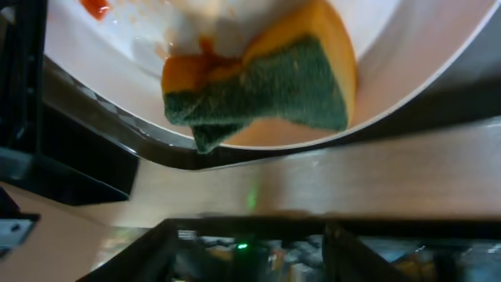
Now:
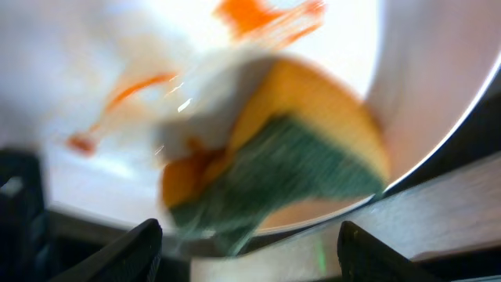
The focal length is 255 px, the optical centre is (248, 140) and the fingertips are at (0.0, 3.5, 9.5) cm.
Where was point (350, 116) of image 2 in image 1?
[347, 65]
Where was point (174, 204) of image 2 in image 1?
[173, 91]
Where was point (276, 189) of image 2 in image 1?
[272, 99]
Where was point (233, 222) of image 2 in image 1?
[223, 118]
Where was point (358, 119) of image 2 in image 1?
[350, 70]
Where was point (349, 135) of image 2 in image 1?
[344, 75]
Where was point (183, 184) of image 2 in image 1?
[188, 77]
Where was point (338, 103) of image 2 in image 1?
[344, 51]
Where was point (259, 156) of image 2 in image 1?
[276, 65]
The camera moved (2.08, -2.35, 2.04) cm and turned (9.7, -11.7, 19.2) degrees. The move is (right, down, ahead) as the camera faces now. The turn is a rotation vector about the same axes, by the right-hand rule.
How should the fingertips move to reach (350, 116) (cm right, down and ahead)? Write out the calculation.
Same point in image 1: (347, 65)
Lens distortion: small
Corrected for the turn = (347, 65) rotated by (-9.7, 11.7, -19.2) degrees = (380, 66)
Shift in y = 66 − 116 = -50 px
Pixels from centre = 66 − 140 = -74 px
Depth = (focal length × move down − pixels from centre × move ahead) ÷ shift = (255 × (-2.35) − (-74) × 2.04) ÷ (-50) = (-599.25 − (-150.96)) ÷ (-50) = -448.29 ÷ (-50) = 9.0 cm
Right of the camera = (x − centre x) × depth ÷ focal length = (350 − 248) × 9.0 ÷ 255 = 3.6 cm
Down from the camera = (y − centre y) × depth ÷ focal length = (116 − 140) × 9.0 ÷ 255 = -0.8 cm
From the fingertips = (right, down, depth) − fingertips = (3.6, -0.8, 9.0) − (0.0, 3.5, 9.5) = (3.6, -4.3, -0.5) cm
Between the fingers? no
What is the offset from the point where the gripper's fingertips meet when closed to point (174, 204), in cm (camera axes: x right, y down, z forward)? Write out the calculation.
Same point in image 1: (173, 91)
Lens distortion: small
Corrected for the turn = (173, 91) rotated by (-9.7, 11.7, -19.2) degrees = (223, 153)
Shift in y = 153 − 204 = -51 px
Pixels from centre = 153 − 140 = 13 px
Depth = (focal length × move down − pixels from centre × move ahead) ÷ shift = (255 × (-2.35) − 13 × 2.04) ÷ (-51) = (-599.25 − 26.52) ÷ (-51) = -625.77 ÷ (-51) = 12.3 cm
Right of the camera = (x − centre x) × depth ÷ focal length = (174 − 248) × 12.3 ÷ 255 = -3.6 cm
Down from the camera = (y − centre y) × depth ÷ focal length = (204 − 140) × 12.3 ÷ 255 = 3.1 cm
From the fingertips = (right, down, depth) − fingertips = (-3.6, 3.1, 12.3) − (0.0, 3.5, 9.5) = (-3.6, -0.4, 2.8) cm
Between the fingers? no
